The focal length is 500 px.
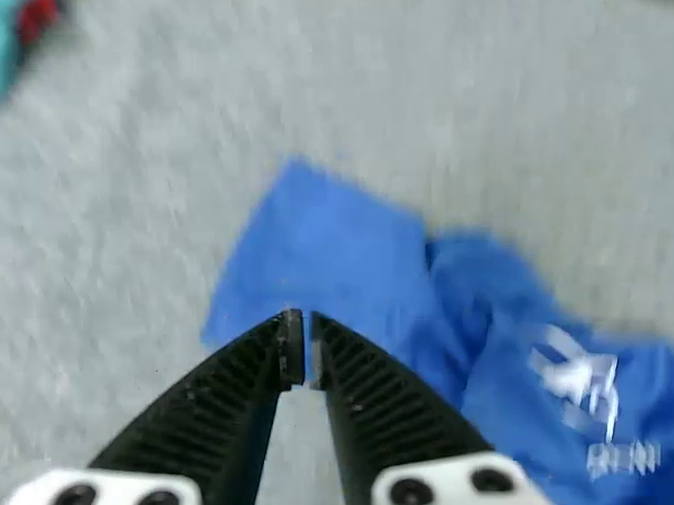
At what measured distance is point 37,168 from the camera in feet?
0.983

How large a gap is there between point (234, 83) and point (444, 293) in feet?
0.630

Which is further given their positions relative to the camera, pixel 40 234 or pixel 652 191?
pixel 652 191

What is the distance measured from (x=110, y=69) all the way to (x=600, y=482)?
406mm

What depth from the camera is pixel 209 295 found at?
306mm

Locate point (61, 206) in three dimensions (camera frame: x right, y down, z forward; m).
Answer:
(-0.165, -0.027, 0.299)

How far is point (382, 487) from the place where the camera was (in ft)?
0.245

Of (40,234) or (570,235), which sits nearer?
(40,234)

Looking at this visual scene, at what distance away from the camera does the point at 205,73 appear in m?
0.322

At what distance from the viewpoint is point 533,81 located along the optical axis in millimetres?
352

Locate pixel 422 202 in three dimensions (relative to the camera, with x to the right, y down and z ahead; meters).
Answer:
(0.056, -0.033, 0.333)

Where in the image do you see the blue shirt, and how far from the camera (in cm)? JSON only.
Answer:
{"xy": [335, 259], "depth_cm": 32.2}

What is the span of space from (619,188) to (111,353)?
34.7cm

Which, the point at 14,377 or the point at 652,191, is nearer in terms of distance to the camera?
the point at 14,377

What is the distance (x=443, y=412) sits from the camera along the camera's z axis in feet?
0.311

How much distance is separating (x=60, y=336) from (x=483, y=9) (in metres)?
0.347

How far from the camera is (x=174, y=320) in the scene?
301mm

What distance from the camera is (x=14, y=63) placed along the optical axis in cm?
30.4
